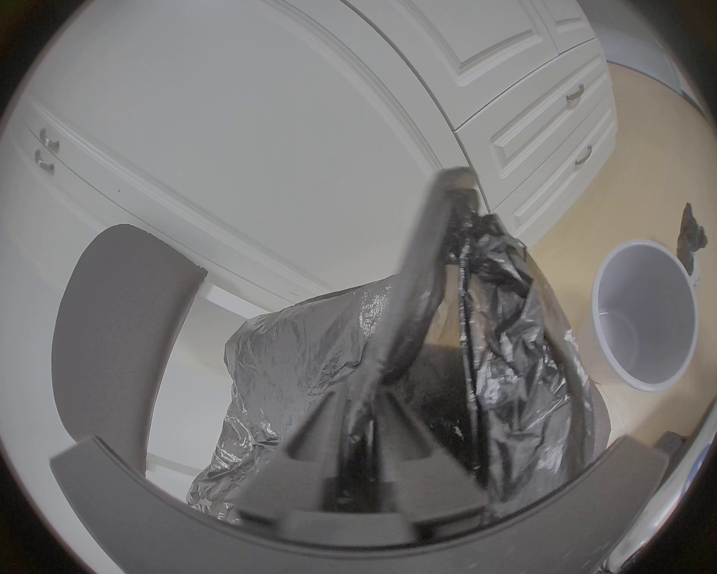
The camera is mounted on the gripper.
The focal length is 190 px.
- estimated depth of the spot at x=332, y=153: 21.6 cm
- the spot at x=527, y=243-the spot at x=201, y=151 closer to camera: the spot at x=201, y=151
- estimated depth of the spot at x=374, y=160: 23.3 cm
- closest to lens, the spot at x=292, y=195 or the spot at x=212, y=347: the spot at x=292, y=195
